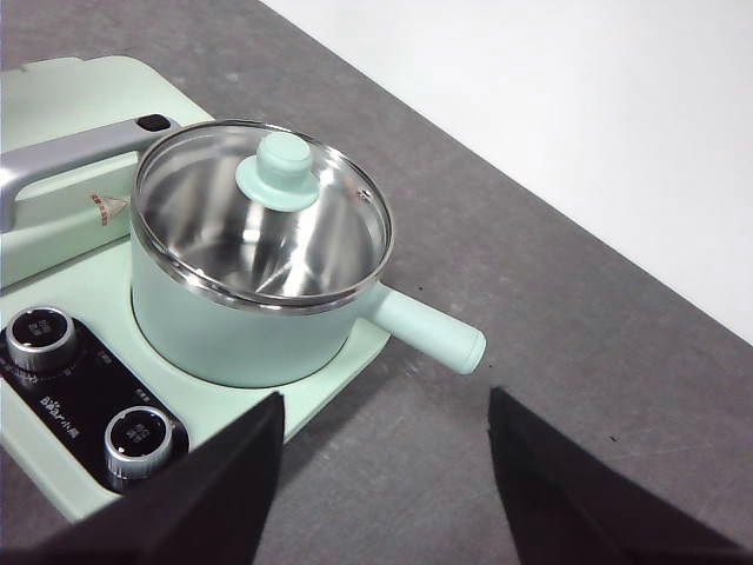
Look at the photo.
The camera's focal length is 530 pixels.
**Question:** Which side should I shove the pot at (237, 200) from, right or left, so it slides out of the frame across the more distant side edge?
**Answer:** left

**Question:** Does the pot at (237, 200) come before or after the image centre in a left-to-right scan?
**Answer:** before

